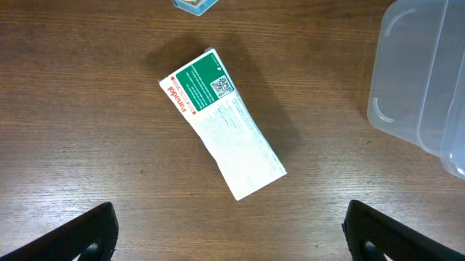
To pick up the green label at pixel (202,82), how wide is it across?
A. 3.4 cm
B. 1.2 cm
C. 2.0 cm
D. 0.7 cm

A

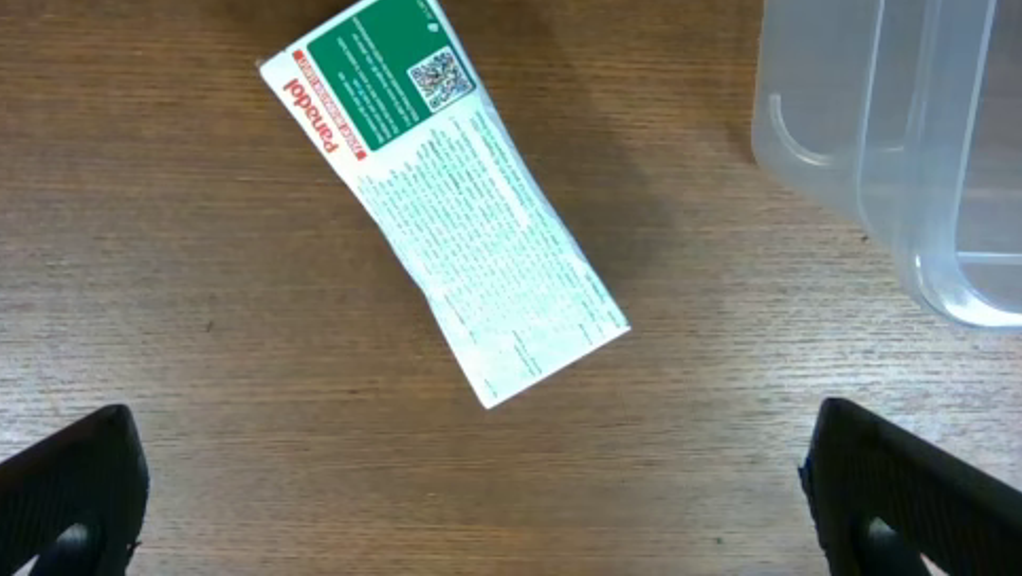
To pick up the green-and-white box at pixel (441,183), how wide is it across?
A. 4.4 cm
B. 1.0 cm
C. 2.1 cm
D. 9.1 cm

A

